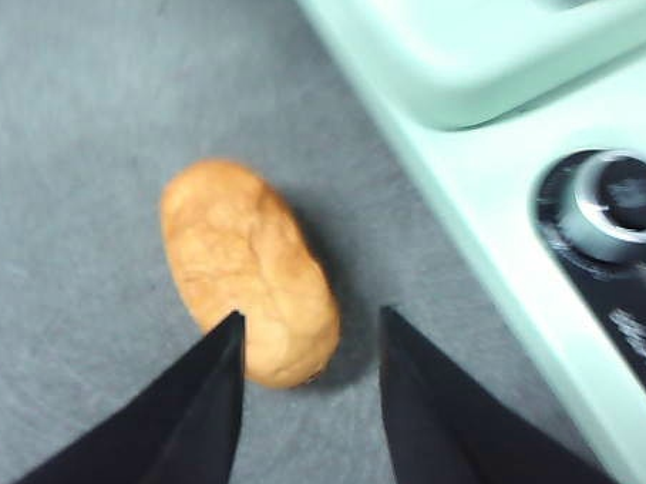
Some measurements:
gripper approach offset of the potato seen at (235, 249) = 105 mm.
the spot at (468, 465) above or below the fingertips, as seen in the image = Below.
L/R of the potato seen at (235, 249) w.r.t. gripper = Left.
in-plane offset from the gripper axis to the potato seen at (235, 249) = 28 mm to the left; 37 mm down.
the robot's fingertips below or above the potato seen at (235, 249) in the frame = Below.
